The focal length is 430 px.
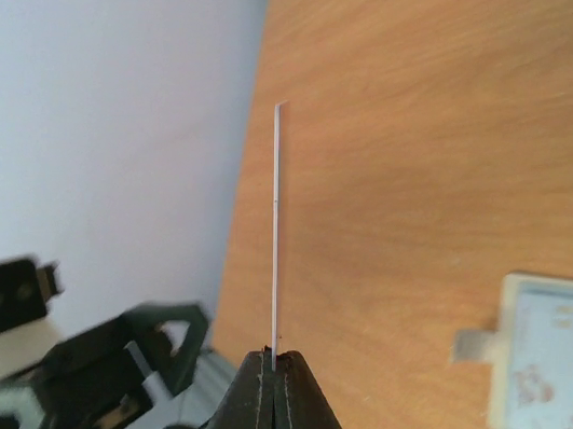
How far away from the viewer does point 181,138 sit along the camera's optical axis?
749mm

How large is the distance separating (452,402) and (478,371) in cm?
3.3

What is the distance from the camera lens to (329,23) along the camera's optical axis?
1.810ft

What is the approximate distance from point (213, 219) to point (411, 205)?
1.546 feet

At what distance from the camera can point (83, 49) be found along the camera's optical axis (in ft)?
2.191

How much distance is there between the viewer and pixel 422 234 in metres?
0.362

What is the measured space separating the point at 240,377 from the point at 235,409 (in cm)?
1.1

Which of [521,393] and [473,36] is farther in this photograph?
[473,36]

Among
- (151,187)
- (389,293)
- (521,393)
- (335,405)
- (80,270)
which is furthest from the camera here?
(151,187)

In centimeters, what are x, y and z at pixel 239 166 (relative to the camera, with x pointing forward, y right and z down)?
(80.3, -9.0, -9.1)

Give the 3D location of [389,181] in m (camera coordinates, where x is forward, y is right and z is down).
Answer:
(0.408, 0.097, -0.031)

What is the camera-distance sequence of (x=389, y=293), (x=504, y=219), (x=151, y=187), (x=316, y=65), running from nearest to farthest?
(x=504, y=219), (x=389, y=293), (x=316, y=65), (x=151, y=187)

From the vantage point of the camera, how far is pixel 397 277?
0.378 m

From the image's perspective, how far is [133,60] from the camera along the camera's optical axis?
27.80 inches

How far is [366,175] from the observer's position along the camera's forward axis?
1.436ft

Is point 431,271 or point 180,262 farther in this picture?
point 180,262

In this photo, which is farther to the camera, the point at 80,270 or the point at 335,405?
the point at 80,270

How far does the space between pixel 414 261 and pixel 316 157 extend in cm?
20.6

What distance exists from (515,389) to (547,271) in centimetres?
7.7

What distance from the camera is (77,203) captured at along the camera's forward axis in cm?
66.8

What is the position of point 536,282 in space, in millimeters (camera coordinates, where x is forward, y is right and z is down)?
(271, 158, 43)

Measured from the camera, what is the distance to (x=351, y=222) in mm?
446

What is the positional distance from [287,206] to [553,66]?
338 mm
